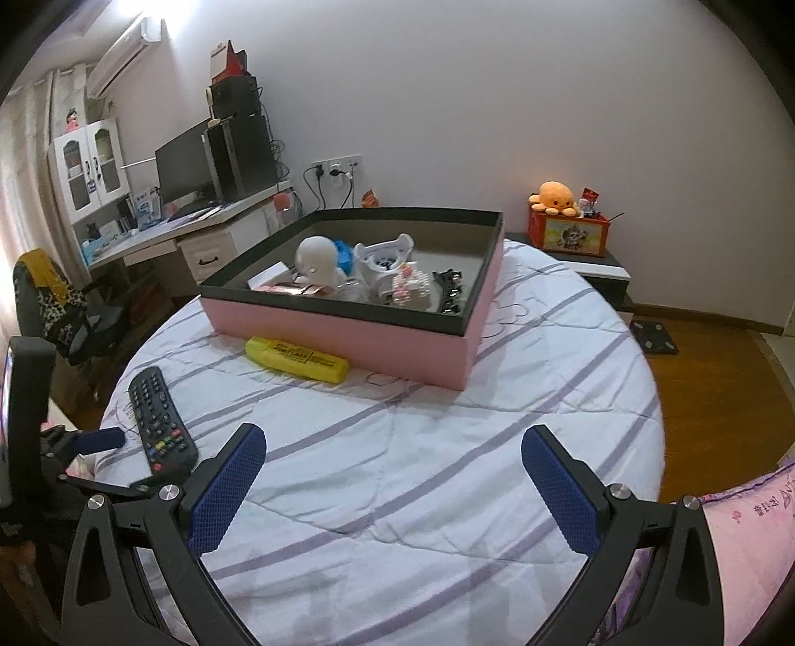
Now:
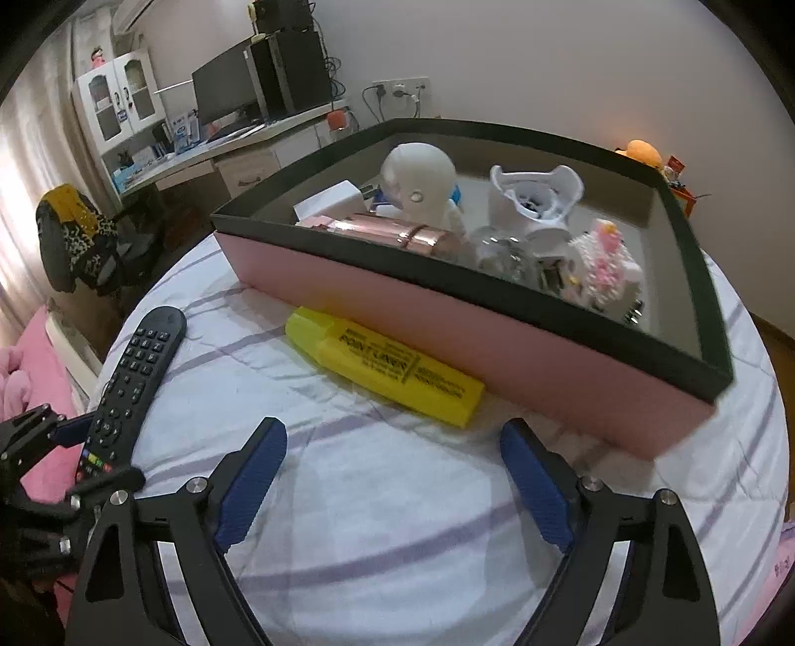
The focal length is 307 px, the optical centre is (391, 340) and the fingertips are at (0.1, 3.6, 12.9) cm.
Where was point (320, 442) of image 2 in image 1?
[264, 399]
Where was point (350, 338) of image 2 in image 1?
[279, 347]
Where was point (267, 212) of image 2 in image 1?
[232, 284]
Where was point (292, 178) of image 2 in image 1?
[245, 262]
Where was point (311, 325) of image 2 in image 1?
[259, 345]
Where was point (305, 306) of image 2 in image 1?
[255, 335]
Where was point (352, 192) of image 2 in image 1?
[283, 270]
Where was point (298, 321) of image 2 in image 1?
[251, 344]
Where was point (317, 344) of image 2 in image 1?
[262, 353]
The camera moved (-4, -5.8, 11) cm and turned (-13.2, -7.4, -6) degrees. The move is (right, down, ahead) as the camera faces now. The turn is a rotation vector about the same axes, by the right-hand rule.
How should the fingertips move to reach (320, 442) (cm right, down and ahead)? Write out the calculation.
In image 1: (264, 399)
Lens distortion: small
Without the rotation = (264, 399) rotated by (13.2, 7.4, 6) degrees = (308, 316)
Parallax in y = 316 - 442 = -126 px
Pixels from centre = 316 - 340 = -24 px
Depth = (focal length * move down - pixels from centre * move ahead) / parallax = (307 * (-5.8) - (-24) * 11) / (-126) = (-1780.6 - (-264)) / (-126) = -1516.6 / (-126) = 12.0 cm
Right of the camera: about -2.9 cm
Down from the camera: about 4.2 cm
From the fingertips = (right, down, depth) - fingertips = (-2.9, 4.2, 12.0) - (0.1, 3.6, 12.9) = (-3.0, 0.6, -0.9) cm
Would the fingertips close on that exact spot? maybe
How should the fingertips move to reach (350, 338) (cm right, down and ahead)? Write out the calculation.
In image 1: (279, 347)
Lens distortion: small
Without the rotation = (279, 347) rotated by (13.2, 7.4, 6) degrees = (324, 267)
Parallax in y = 267 - 338 = -71 px
Pixels from centre = 267 - 340 = -73 px
Depth = (focal length * move down - pixels from centre * move ahead) / parallax = (307 * (-5.8) - (-73) * 11) / (-71) = (-1780.6 - (-803)) / (-71) = -977.6 / (-71) = 13.8 cm
Right of the camera = (x - centre x) * depth / focal length = (350 - 391) * 13.8 / 307 = -1.8 cm
Down from the camera = (y - centre y) * depth / focal length = (338 - 340) * 13.8 / 307 = -0.1 cm
From the fingertips = (right, down, depth) - fingertips = (-1.8, -0.1, 13.8) - (0.1, 3.6, 12.9) = (-1.9, -3.7, 0.9) cm
Would the fingertips close on that exact spot? no
